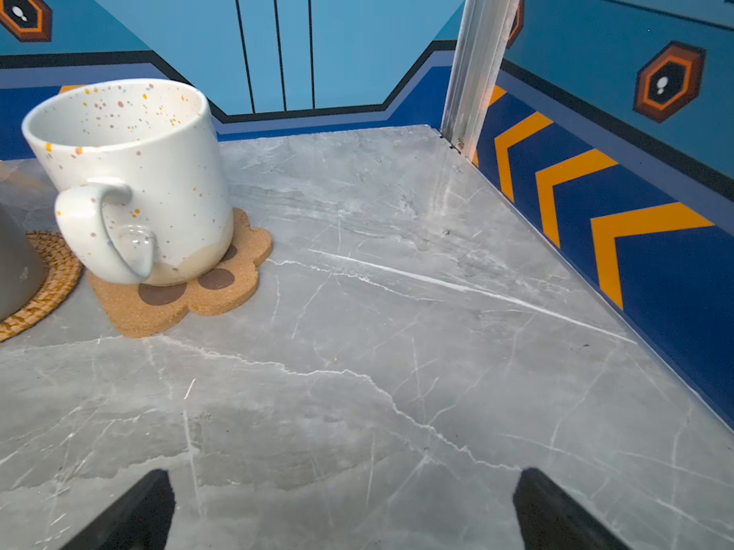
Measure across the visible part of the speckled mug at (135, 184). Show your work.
Real size ≈ 8.6 cm
Edges: (54, 202), (222, 165)
Apparent size = √((222 − 54)² + (202 − 165)²) = 172 px
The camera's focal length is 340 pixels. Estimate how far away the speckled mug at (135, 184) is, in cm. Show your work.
Distance = focal length × real size / apparent size = 340 × 8.6 / 172 = 17.0 cm
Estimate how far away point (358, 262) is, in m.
0.262
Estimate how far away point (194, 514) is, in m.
0.151
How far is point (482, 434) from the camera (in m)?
0.178
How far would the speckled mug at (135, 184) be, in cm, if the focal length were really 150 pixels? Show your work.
Distance = focal length × real size / apparent size = 150 × 8.6 / 172 = 7.5 cm
